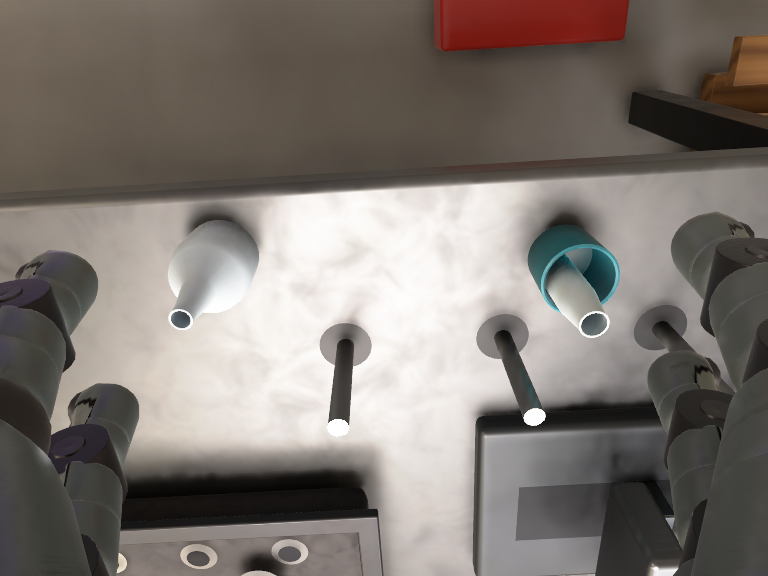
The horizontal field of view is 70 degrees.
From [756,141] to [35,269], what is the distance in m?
0.99

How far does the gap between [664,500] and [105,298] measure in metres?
0.69

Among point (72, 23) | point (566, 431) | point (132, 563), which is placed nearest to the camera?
point (566, 431)

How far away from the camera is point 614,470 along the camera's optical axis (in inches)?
26.69

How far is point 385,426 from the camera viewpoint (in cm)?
68.8

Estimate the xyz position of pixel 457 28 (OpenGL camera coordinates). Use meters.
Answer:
(0.141, 0.498, -1.053)

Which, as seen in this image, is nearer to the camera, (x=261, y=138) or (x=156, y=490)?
(x=156, y=490)

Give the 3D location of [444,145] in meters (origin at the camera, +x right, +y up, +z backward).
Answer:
(0.142, 0.334, -1.288)

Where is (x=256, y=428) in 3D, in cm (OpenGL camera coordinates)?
(-15.9, -17.6, -68.7)

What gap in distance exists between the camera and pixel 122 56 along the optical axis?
119.4cm

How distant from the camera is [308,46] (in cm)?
119.1

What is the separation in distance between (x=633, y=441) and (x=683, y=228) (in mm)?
616

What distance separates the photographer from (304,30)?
46.33 inches

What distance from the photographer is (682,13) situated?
3.849 feet

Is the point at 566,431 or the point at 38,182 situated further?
the point at 38,182

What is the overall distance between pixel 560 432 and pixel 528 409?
0.594 feet

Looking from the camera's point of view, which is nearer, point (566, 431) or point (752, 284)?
point (752, 284)

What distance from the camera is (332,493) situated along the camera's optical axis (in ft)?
2.32

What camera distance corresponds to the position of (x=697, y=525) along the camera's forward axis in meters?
0.09

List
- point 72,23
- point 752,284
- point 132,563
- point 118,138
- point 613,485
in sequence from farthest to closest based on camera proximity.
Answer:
point 118,138 → point 72,23 → point 132,563 → point 613,485 → point 752,284

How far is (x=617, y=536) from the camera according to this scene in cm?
58.1

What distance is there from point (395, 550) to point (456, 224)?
1.627 feet

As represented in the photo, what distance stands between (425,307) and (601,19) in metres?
0.78
